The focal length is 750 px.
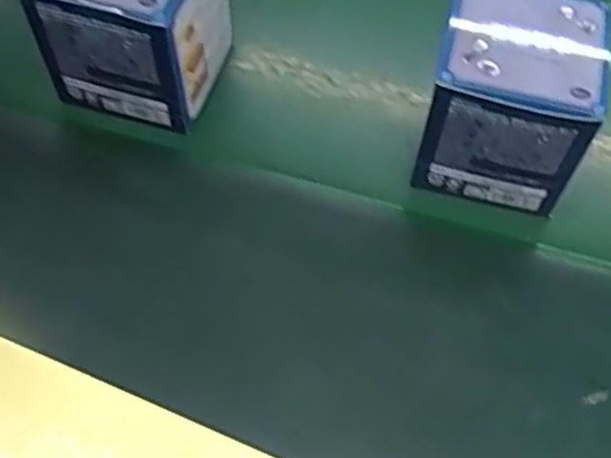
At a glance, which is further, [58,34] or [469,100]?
[58,34]

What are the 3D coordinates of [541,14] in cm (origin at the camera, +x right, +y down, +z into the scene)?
(11.9, -10.8, 36.6)

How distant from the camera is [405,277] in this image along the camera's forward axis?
39.6 cm

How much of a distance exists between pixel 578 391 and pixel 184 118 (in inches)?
10.02

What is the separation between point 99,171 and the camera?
0.443m

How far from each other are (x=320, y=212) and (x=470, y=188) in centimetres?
8.4

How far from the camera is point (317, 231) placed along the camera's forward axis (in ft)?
1.328

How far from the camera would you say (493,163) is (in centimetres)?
38.7

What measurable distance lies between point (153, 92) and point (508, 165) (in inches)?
7.69

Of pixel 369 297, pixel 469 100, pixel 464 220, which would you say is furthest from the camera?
pixel 464 220

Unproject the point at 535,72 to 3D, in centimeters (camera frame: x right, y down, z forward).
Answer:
(11.0, -7.5, 35.2)

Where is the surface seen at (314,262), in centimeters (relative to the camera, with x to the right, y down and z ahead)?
(0.5, 1.7, 39.7)

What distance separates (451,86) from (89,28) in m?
0.186

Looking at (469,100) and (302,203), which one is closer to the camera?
(469,100)

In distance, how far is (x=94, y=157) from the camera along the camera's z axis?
1.480 feet

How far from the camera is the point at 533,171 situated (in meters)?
0.383

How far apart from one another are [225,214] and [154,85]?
0.262 feet

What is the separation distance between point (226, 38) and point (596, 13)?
215 millimetres

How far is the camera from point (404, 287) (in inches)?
15.47

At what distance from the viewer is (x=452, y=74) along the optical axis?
1.147 feet

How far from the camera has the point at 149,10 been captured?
37.1 centimetres

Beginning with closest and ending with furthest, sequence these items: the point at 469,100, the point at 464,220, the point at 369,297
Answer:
the point at 469,100
the point at 369,297
the point at 464,220
